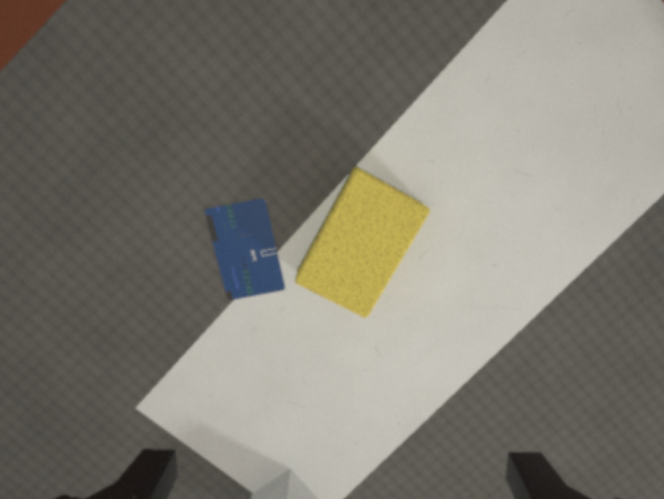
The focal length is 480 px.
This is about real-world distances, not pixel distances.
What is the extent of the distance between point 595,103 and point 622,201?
3.59 inches

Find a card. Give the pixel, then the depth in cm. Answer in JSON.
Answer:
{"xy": [245, 249], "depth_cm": 42.9}

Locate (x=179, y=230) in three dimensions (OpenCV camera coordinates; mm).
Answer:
(-134, -16, 425)

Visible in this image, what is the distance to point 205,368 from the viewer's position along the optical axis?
0.457 meters

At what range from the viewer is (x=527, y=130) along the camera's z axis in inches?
16.00

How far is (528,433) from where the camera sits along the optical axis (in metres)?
0.478

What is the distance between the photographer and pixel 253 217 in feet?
1.384

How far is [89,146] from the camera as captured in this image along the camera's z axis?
0.407 metres

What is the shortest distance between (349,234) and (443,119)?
0.128 m

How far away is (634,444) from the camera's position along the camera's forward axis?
0.483 m

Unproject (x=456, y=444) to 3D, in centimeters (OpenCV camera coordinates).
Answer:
(12.6, 19.6, 48.0)

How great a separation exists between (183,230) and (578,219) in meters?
0.354

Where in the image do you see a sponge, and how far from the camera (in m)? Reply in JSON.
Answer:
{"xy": [361, 242], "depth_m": 0.395}

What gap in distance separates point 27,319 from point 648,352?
23.13 inches

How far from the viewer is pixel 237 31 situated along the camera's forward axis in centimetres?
38.6

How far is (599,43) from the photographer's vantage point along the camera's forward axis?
390 mm
